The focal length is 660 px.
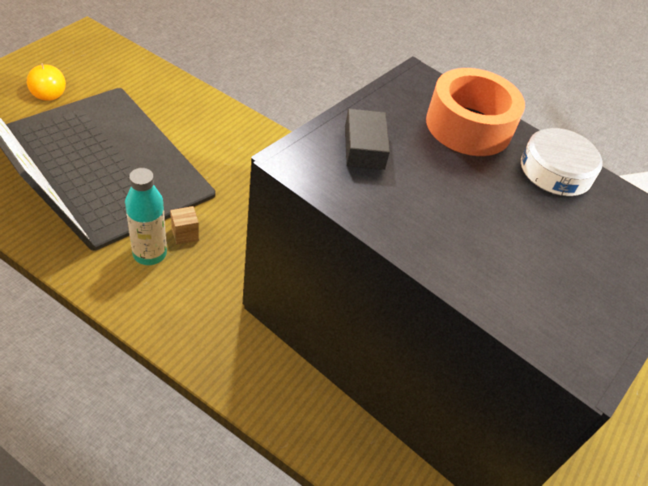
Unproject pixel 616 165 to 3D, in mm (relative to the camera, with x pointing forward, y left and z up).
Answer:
(2713, -1201, 317)

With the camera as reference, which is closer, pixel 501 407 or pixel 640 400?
pixel 501 407

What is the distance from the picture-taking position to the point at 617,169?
269.6cm

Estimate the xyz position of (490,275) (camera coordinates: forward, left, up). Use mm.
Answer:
(662, -167, -33)

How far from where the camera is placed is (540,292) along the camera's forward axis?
0.657 m

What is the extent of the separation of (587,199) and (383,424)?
37.1cm

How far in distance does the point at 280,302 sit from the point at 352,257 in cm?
19.0

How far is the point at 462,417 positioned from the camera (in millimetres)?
717

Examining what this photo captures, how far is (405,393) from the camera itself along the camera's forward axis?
768 millimetres

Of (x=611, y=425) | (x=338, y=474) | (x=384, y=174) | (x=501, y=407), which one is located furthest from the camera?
(x=611, y=425)

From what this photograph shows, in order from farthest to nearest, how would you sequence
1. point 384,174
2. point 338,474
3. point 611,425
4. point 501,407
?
point 611,425
point 338,474
point 384,174
point 501,407

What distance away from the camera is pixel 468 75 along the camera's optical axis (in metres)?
0.802

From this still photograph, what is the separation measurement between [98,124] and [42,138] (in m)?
0.093

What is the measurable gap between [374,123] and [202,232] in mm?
378

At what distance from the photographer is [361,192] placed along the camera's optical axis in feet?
2.348

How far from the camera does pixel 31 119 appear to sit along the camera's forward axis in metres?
1.111

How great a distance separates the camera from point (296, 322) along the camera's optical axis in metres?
0.855

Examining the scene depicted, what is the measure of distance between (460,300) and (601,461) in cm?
38.6

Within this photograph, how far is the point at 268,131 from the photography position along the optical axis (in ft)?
3.896

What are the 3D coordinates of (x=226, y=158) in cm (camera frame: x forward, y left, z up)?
(112.8, 16.6, 14.4)

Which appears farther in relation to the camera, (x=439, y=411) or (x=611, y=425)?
(x=611, y=425)

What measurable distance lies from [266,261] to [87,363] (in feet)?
3.976

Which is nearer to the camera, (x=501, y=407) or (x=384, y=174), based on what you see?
(x=501, y=407)
